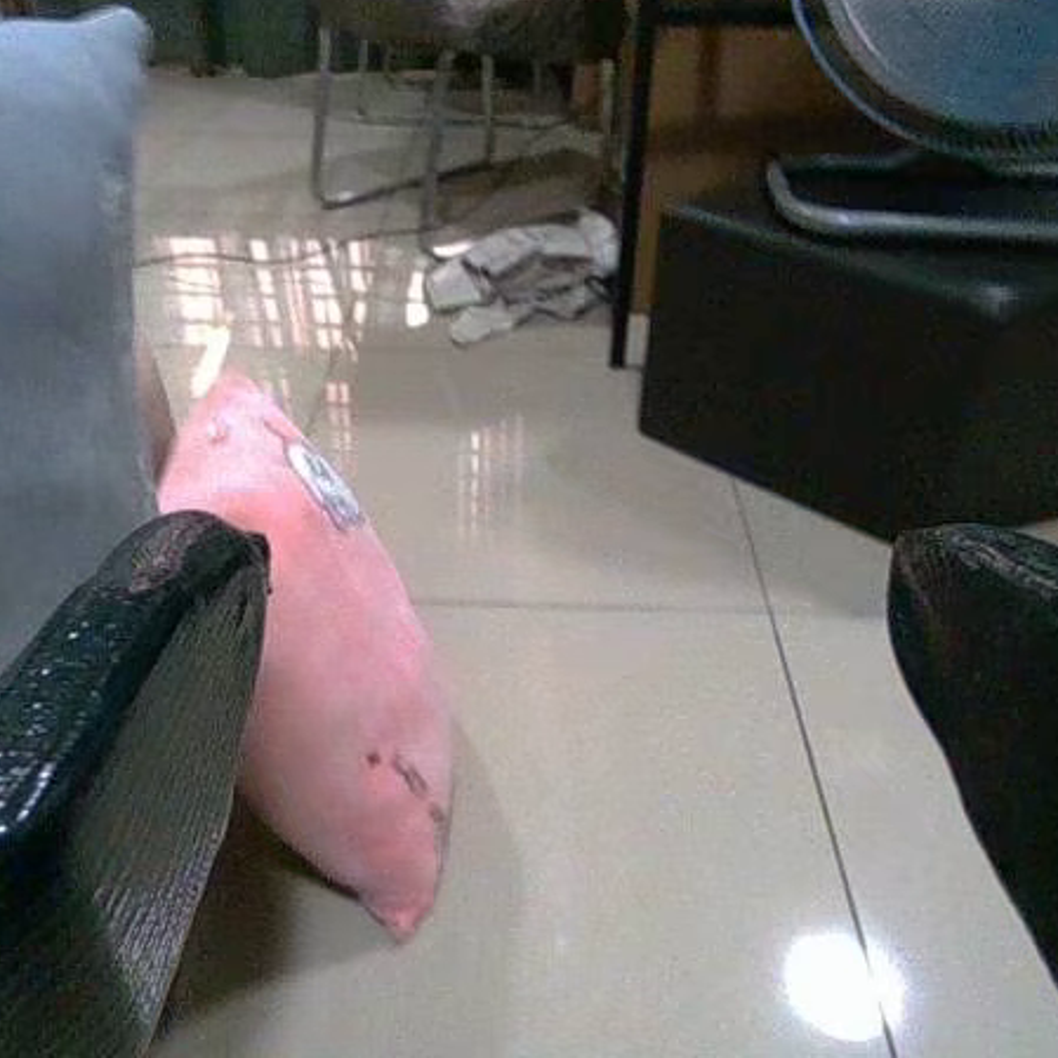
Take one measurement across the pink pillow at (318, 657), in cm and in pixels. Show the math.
Real size: about 42.2 cm
Opposite edges: (237, 374), (399, 938)
Apparent size = sqrt((399 - 237)^2 + (938 - 374)^2) = 587 px
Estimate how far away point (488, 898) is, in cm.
72.9
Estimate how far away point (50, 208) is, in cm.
28.2
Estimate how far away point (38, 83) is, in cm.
29.0
